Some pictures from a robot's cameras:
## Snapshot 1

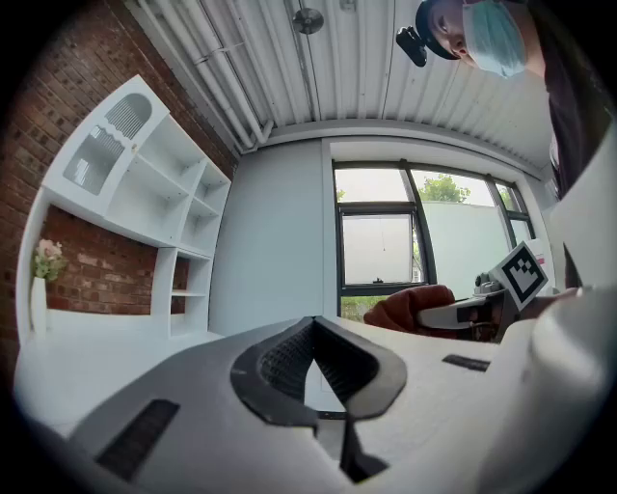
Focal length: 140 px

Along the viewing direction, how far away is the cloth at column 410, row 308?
178 millimetres

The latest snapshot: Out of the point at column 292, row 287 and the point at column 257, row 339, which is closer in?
The point at column 257, row 339

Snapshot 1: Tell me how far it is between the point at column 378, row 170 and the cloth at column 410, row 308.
1940 millimetres

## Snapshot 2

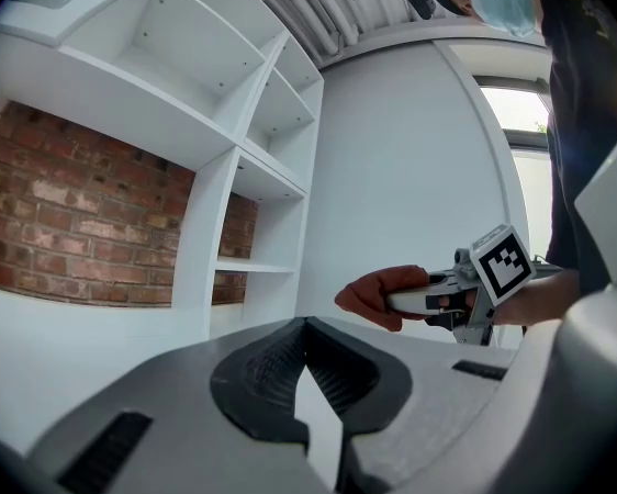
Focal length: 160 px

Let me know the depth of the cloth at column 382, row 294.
231 millimetres

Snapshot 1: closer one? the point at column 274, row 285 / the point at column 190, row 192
The point at column 190, row 192

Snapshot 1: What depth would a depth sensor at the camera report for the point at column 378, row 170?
1650 millimetres

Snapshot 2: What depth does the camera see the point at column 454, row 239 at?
552 millimetres

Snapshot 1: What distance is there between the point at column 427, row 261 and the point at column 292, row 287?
1302 millimetres

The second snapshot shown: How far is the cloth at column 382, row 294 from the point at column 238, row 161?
394 millimetres

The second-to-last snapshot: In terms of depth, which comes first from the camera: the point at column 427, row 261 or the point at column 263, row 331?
The point at column 263, row 331

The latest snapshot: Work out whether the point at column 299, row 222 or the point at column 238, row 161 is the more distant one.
The point at column 299, row 222

